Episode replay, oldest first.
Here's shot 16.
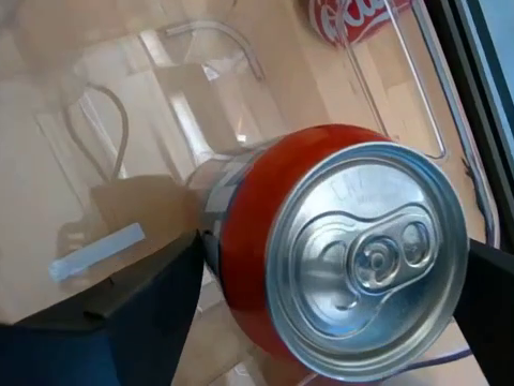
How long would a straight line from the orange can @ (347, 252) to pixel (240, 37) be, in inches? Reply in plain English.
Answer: The actual distance between the orange can @ (347, 252) and pixel (240, 37) is close to 6.3in.
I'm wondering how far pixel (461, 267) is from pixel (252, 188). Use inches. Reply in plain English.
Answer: The real-world distance between pixel (252, 188) and pixel (461, 267) is approximately 2.2in.
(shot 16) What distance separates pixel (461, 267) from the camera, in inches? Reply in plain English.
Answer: Measured from the camera, pixel (461, 267) is 3.3in away.
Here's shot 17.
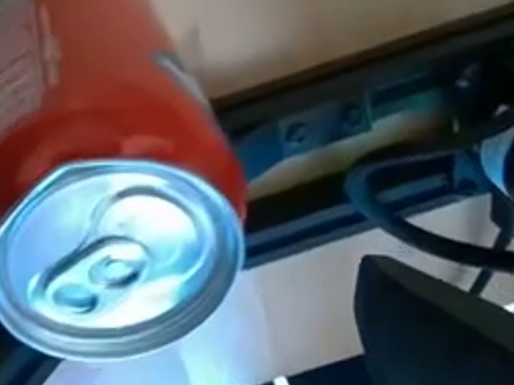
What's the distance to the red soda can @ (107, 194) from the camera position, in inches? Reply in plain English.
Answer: Relative to the camera, the red soda can @ (107, 194) sits at a depth of 5.7in.
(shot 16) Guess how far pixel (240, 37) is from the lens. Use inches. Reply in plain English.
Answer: Measured from the camera, pixel (240, 37) is 7.8in away.
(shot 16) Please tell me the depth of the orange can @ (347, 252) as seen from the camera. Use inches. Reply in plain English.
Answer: The z-distance from the camera to the orange can @ (347, 252) is 3.1in.
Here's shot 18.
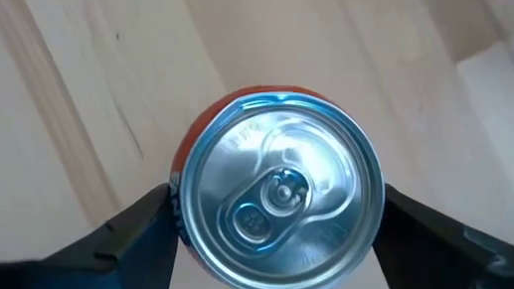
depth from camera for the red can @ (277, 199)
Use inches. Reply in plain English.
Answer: The z-distance from the camera to the red can @ (277, 199) is 3.6in.
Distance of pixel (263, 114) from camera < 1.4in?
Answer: No
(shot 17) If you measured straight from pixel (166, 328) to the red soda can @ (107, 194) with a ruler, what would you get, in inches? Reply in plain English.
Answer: Pixel (166, 328) and the red soda can @ (107, 194) are 1.7in apart.
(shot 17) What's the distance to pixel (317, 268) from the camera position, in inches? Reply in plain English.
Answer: The range from the camera to pixel (317, 268) is 13.8in.
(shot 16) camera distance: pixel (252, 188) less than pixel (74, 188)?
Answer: Yes
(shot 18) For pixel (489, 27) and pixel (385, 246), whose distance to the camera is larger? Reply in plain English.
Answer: Seen from the camera, of pixel (489, 27) and pixel (385, 246) the further one is pixel (489, 27).
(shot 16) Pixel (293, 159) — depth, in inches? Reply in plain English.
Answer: From the lens, pixel (293, 159) is about 3.2in away.
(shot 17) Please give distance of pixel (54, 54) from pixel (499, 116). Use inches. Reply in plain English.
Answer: The distance of pixel (54, 54) from pixel (499, 116) is about 6.8in.
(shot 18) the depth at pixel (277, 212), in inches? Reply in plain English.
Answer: The distance from the camera to pixel (277, 212) comes out to 3.6in.
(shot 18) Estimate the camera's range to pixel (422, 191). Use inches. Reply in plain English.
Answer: The distance between the lens and pixel (422, 191) is 8.8in.
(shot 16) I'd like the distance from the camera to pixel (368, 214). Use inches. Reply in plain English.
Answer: Pixel (368, 214) sits 3.1in from the camera.
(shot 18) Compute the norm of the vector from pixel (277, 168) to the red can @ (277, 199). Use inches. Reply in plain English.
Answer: The red can @ (277, 199) lies at a distance from pixel (277, 168) of about 0.4in.
